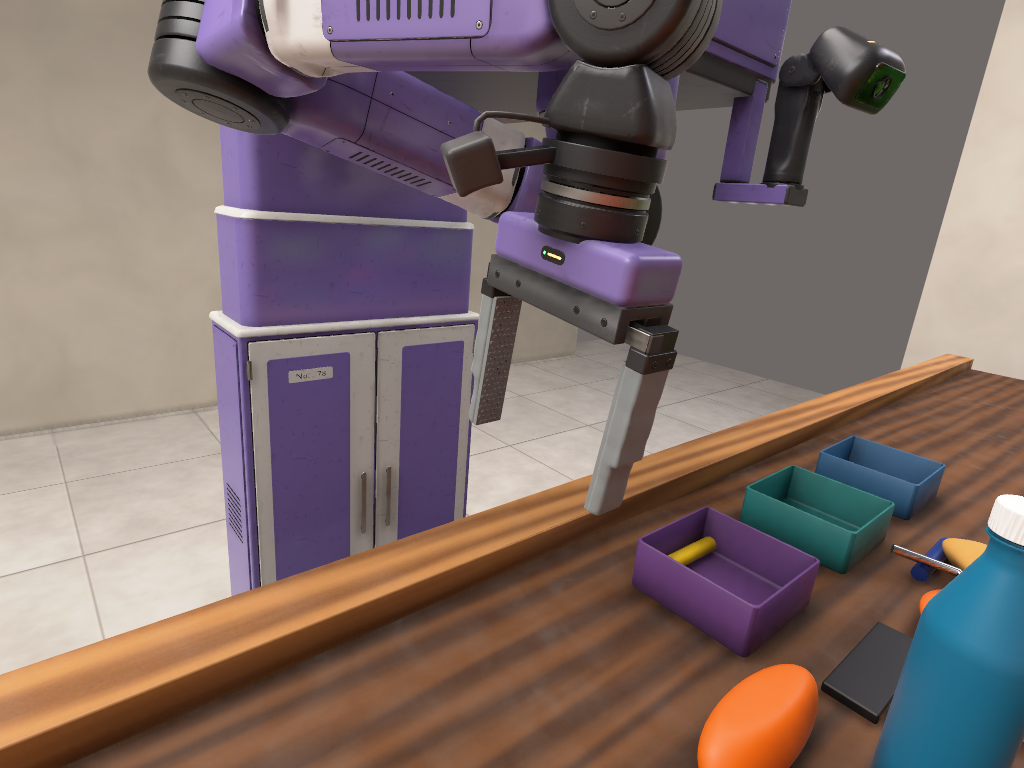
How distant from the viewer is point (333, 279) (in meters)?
1.034

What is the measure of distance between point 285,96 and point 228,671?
41.4cm

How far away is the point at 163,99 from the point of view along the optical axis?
2.703m

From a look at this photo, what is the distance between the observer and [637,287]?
29.8cm

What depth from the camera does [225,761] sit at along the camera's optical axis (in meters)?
0.353

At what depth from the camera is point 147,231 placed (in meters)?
2.803

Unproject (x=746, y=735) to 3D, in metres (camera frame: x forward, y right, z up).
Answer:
(0.354, 0.143, -0.214)

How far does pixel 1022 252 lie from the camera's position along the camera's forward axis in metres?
2.607

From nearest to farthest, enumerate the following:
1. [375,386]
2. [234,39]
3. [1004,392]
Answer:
[234,39]
[375,386]
[1004,392]

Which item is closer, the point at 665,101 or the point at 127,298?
the point at 665,101

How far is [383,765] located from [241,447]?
77.8 cm

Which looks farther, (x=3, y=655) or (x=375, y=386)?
(x=3, y=655)

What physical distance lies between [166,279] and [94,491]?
114.6 centimetres

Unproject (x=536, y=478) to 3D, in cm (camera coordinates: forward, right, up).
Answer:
(268.3, 11.3, -43.5)

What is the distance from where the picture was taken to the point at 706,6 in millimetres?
277

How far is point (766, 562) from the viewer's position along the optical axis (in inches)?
22.47

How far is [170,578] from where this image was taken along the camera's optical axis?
5.926 feet

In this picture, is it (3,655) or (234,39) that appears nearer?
(234,39)

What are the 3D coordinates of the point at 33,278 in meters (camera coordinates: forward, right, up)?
(2.577, -2.118, 0.467)

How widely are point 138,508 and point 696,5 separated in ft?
8.184

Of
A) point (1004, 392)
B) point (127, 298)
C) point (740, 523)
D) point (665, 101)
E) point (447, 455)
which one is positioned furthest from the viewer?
point (127, 298)

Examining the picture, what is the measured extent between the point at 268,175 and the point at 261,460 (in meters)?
0.481

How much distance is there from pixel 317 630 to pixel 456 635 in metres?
0.109
